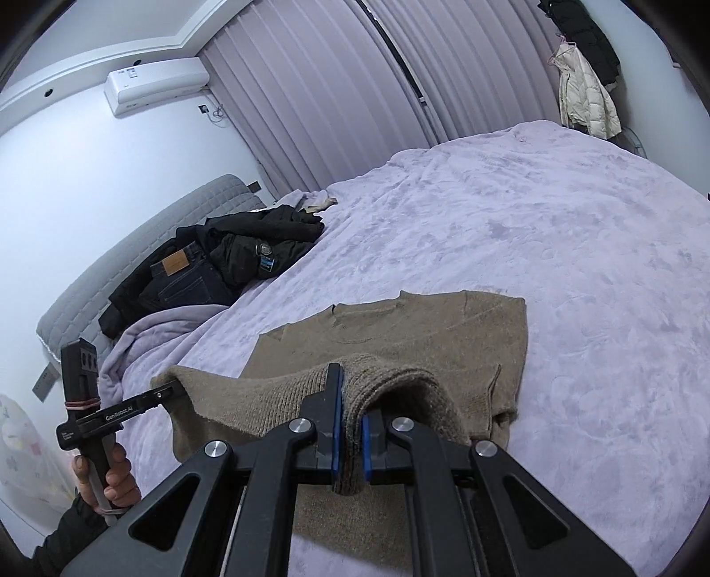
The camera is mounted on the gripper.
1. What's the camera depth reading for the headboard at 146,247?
about 1089 mm
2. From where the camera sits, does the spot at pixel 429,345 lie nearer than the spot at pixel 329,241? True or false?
true
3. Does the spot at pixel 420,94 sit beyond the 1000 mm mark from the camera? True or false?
true
